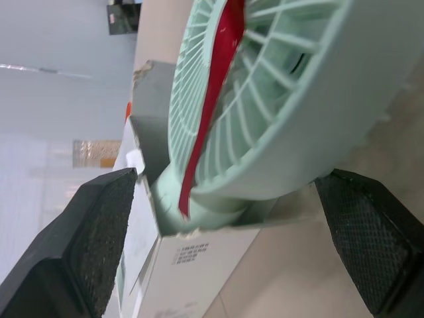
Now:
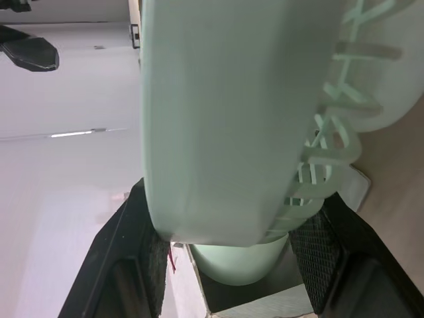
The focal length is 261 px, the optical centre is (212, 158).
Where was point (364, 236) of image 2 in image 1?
on the gripper
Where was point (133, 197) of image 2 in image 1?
on the gripper
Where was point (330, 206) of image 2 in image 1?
on the gripper
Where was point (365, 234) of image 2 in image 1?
on the gripper
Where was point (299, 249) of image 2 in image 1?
on the gripper
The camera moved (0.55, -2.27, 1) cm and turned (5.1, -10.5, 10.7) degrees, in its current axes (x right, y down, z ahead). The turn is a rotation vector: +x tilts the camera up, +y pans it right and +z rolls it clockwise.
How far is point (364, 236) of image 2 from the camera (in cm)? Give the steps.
In image 1: it moves with the camera, so can't triangulate
Depth by eye ≈ 6.1 cm
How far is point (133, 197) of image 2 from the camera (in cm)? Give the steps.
In image 1: it moves with the camera, so can't triangulate
Depth by eye ≈ 7.2 cm
